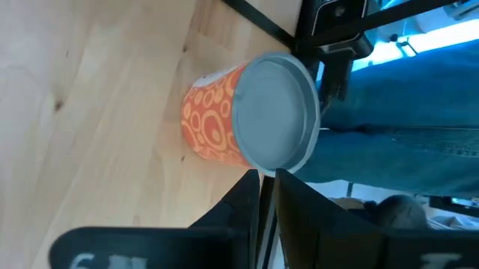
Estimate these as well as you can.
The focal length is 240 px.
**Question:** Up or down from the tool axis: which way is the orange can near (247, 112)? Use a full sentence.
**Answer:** For pointing at the orange can near (247, 112), the required vertical shift in the gripper's frame is up.

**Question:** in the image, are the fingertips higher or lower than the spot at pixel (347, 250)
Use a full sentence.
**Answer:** In the image, the fingertips appear higher than the spot at pixel (347, 250).

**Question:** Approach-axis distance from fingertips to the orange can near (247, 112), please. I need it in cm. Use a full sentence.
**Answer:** The forward distance from the fingertips along the gripper's axis to the orange can near (247, 112) is 1.7cm.

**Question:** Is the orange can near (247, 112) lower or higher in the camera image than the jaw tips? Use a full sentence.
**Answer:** In the camera image, the orange can near (247, 112) appears higher than the jaw tips.

